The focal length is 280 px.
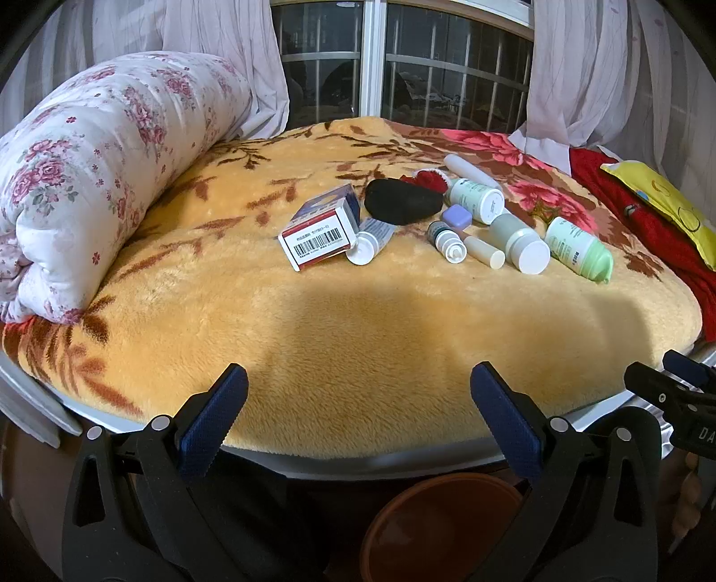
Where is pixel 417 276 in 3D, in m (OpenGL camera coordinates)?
(0.043, 0.010, -0.205)

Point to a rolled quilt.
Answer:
(89, 170)

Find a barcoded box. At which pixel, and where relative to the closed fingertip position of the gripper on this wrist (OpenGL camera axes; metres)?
(319,235), offset (-0.027, 0.072, -0.051)

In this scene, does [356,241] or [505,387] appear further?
[356,241]

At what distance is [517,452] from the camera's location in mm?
65

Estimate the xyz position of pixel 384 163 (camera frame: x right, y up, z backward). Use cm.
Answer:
(4.2, 21.5, -43.1)

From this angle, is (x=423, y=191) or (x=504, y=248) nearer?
(x=504, y=248)

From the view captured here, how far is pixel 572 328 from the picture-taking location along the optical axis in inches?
6.49

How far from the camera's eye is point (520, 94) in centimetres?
61.7

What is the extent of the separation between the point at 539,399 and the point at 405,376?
10.0 centimetres

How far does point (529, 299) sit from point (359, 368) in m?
0.139

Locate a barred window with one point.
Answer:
(402, 67)

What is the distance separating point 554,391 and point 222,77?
2.291 feet

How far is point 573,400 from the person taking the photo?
0.493 feet

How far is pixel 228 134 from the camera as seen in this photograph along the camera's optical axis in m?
0.529

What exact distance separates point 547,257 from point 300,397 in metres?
0.233

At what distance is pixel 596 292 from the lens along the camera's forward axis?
0.197m

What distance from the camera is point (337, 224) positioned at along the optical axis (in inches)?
7.03

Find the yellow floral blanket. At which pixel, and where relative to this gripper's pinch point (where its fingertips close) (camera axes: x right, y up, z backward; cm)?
(358,323), offset (-0.1, 1.4, -4.3)

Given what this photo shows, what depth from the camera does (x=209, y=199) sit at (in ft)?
1.059

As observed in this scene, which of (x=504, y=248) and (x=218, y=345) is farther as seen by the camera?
(x=504, y=248)
